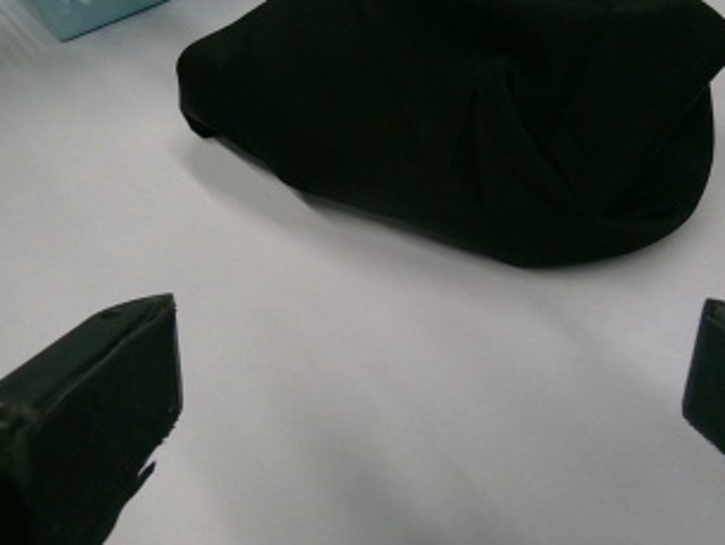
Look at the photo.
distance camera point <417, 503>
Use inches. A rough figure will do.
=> 6
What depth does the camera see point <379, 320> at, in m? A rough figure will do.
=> 0.19
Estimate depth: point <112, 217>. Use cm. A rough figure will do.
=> 24
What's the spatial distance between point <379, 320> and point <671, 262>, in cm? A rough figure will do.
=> 11
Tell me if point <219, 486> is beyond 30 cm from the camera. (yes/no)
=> no
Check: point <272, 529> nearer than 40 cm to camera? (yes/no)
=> yes
